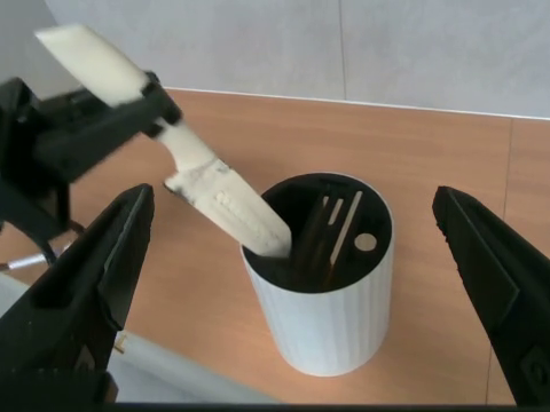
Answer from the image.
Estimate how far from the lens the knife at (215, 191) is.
10.6 inches
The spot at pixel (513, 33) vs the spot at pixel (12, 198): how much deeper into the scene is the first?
15.4 inches
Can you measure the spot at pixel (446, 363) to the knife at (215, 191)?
14.2 inches
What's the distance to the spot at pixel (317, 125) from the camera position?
31.7 inches
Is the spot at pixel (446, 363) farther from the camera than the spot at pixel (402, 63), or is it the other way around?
The spot at pixel (402, 63)
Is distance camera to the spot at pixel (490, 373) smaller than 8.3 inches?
No
